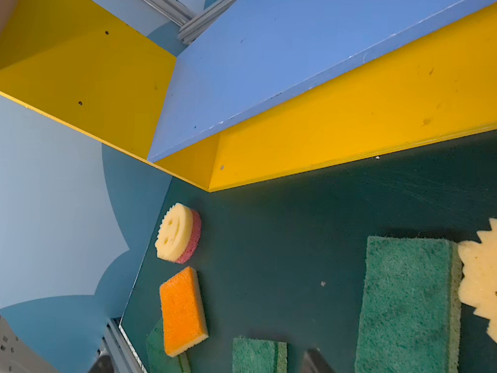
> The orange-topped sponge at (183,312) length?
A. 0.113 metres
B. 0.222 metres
A
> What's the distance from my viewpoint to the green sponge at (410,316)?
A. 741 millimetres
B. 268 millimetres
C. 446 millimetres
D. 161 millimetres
B
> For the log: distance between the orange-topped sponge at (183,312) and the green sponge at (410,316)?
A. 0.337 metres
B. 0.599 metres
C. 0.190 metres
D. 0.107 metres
A
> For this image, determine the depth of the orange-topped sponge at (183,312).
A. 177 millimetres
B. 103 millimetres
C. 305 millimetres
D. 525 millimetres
D
